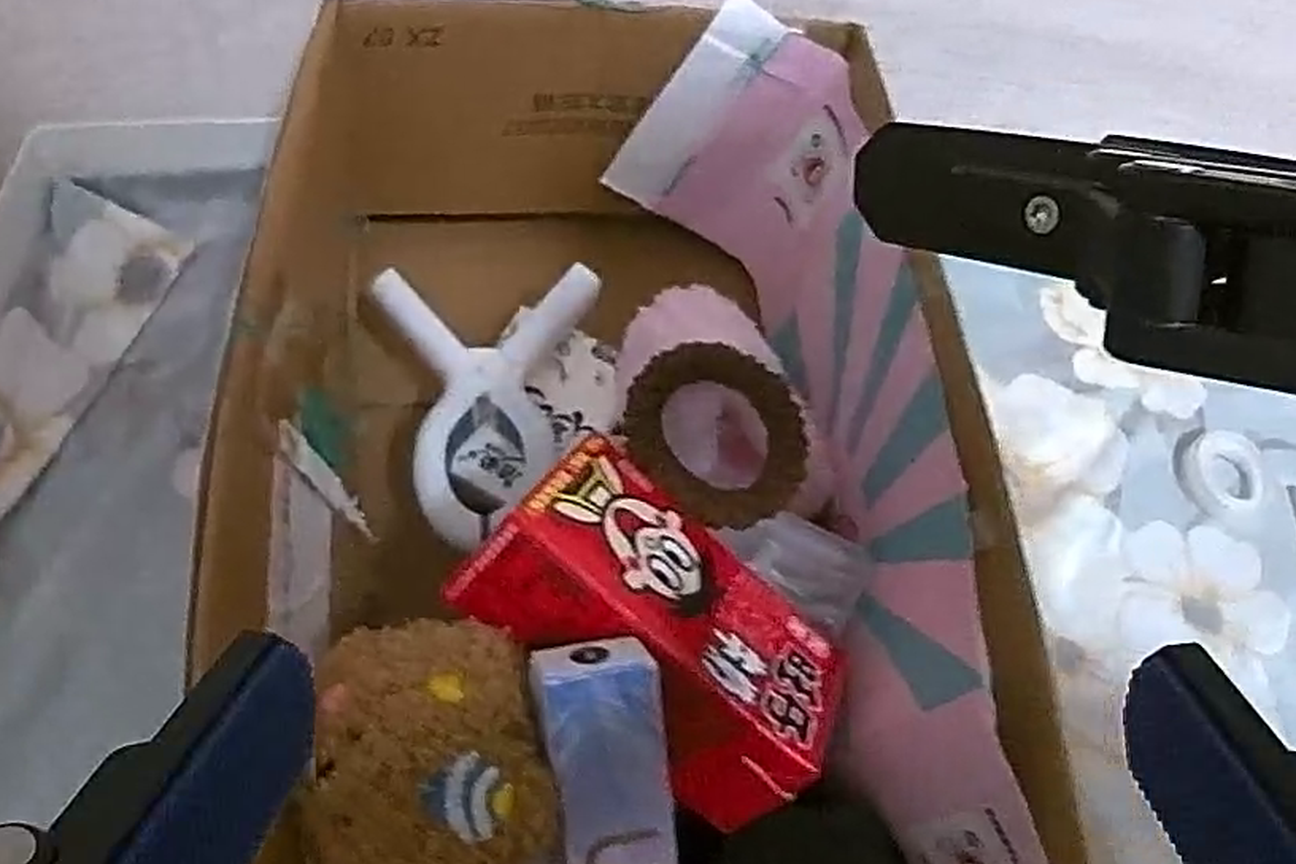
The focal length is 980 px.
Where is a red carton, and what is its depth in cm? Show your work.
Location: (594, 555)
Edges: (515, 508), (816, 779)
Size in the image = √((816 - 515)² + (779 - 508)²) = 405 px
Actual size ≈ 8.7 cm
Distance = focal length · actual size / size in the image = 980 · 8.7 / 405 = 21.1 cm
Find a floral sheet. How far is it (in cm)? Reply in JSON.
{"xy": [1282, 534], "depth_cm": 35.2}
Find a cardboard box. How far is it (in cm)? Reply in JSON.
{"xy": [453, 140], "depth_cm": 30.9}
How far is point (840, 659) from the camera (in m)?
0.236
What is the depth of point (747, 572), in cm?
23.7
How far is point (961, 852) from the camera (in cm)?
19.7
